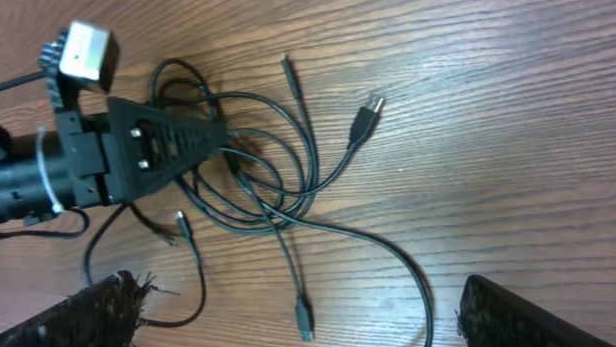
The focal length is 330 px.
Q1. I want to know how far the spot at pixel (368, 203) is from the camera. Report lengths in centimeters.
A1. 27.3 centimeters

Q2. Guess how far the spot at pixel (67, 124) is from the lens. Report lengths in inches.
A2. 7.8 inches

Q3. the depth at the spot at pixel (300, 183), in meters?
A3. 0.293 meters

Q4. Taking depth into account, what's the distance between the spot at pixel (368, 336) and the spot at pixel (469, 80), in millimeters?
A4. 229 millimeters

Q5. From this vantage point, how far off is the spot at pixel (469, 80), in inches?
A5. 9.1 inches

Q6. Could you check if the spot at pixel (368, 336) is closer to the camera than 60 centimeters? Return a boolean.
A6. True

